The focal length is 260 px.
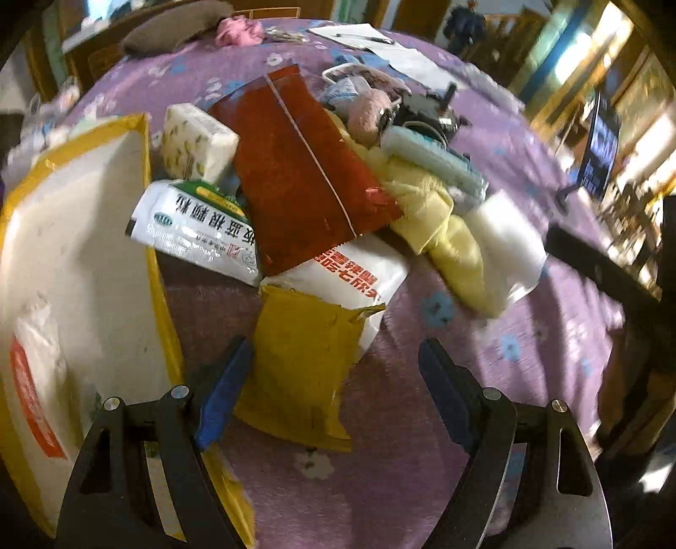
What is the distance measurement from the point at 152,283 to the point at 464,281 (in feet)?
0.587

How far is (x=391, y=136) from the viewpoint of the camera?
14.2cm

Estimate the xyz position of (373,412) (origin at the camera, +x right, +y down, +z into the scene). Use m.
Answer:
(0.021, 0.075, 0.129)

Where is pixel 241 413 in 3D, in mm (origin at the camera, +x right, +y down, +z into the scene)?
(-46, 68, 110)

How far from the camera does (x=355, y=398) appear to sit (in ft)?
0.431

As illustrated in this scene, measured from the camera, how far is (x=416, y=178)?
145mm

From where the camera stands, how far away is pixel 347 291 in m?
0.147

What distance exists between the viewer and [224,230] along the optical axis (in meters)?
0.127

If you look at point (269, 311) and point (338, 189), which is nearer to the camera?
point (269, 311)

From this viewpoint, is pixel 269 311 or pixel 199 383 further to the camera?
pixel 269 311

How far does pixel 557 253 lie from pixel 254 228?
0.575ft

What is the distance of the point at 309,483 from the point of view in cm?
10.6

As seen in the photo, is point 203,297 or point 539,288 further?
point 539,288

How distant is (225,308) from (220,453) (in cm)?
8.3

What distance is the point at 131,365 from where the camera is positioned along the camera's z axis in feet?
0.364

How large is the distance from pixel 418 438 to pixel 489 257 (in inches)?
5.31

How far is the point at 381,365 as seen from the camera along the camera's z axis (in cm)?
14.1

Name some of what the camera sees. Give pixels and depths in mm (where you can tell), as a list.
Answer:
- yellow pouch (304,362): 109 mm
- dark red bag (299,169): 141 mm
- tissue pack (198,143): 125 mm
- yellow-rimmed white box (71,235)
- pale yellow cloth (434,220): 145 mm
- white-green packet (198,224): 116 mm
